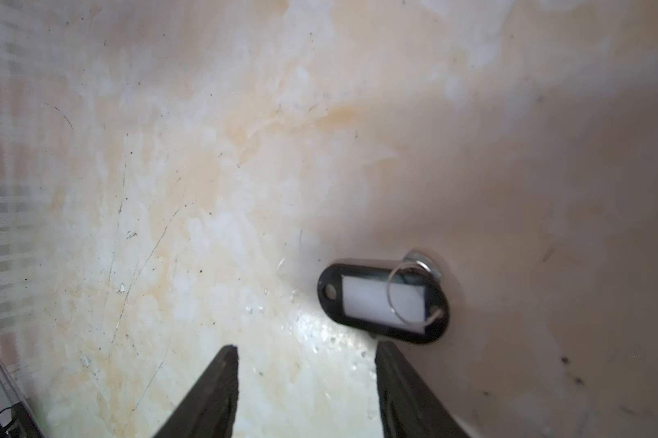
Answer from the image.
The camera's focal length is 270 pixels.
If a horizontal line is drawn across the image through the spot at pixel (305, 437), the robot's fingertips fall above it.
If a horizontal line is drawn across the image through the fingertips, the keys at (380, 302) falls above it.
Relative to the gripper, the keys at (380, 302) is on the right.
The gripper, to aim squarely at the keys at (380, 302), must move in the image up.
